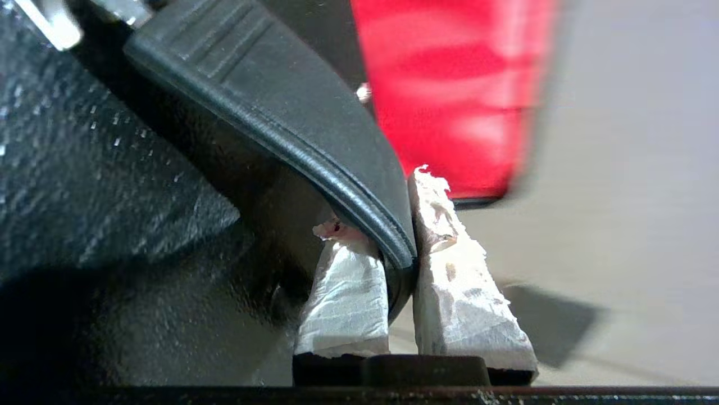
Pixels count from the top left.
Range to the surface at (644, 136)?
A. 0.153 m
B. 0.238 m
B
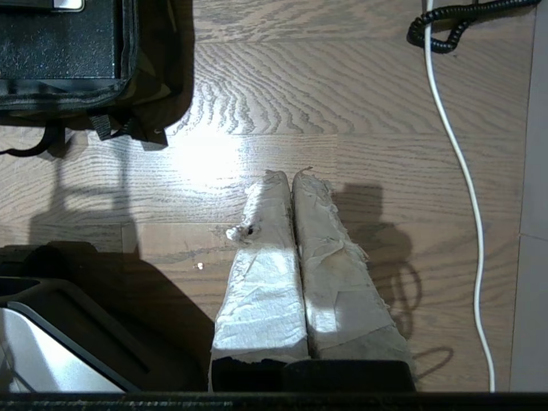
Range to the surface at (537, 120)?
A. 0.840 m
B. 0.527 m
B
